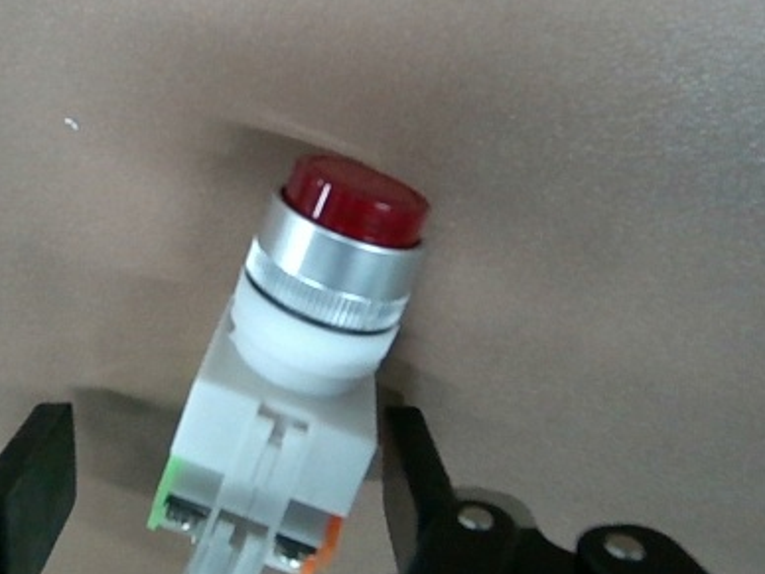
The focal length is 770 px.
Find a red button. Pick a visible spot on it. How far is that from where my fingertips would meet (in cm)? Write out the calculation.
Where the fingertips would meet: pixel (226, 467), depth ≈ 16.4 cm
Red button: pixel (361, 204), depth ≈ 11.9 cm
Forward = object depth - fingertip depth = 11.9 - 16.4 = -4.5 cm
Right of the fingertips ≈ 2.4 cm
Down from the fingertips ≈ -5.8 cm
Total distance = √(forward² + right² + down²) = √((-4.5)² + 2.4² + (-5.8)²) = 7.7 cm
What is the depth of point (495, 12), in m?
0.134
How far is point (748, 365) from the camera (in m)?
0.147
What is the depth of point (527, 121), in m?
0.139
